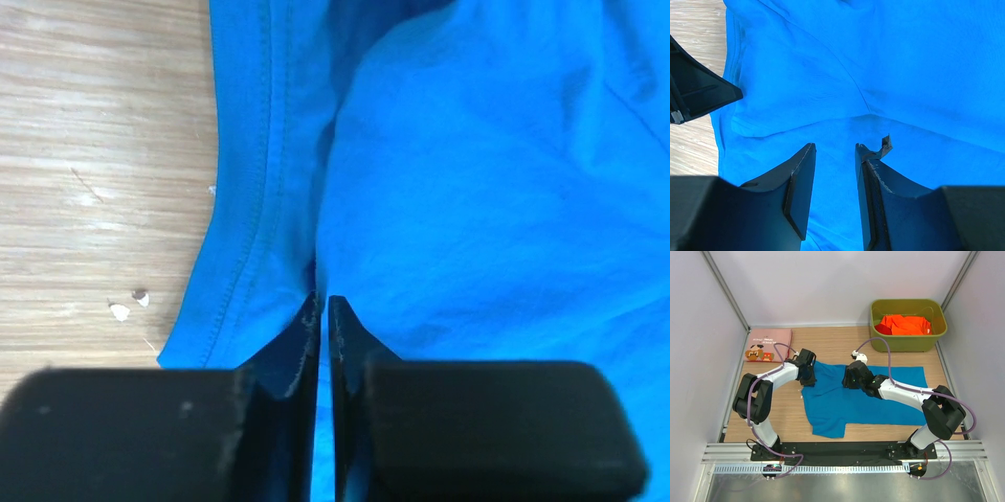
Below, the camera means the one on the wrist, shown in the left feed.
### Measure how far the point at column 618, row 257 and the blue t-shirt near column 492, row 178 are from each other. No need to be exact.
about 71 mm

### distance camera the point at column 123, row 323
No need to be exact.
about 155 mm

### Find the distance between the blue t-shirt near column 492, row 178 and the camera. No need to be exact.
about 142 mm

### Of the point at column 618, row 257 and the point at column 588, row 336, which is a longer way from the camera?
the point at column 588, row 336

